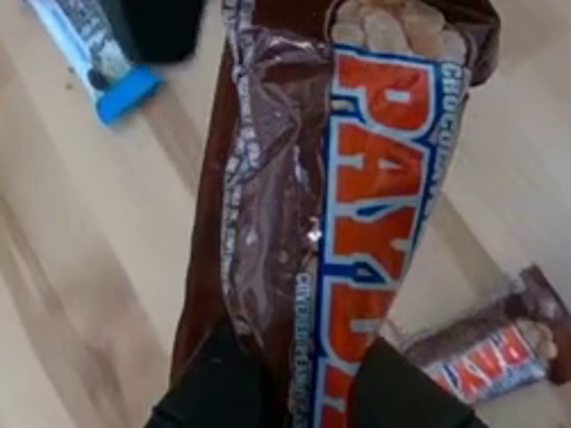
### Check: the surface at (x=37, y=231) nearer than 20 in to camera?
Yes.

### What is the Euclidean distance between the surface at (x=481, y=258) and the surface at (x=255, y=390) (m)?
About 0.213 m apart.

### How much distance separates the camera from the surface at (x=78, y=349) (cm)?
Close to 32.6 cm.

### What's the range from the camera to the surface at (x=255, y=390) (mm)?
Maybe 81 mm.

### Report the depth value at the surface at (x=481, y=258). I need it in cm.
Approximately 28.0 cm.

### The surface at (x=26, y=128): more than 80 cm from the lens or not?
No.

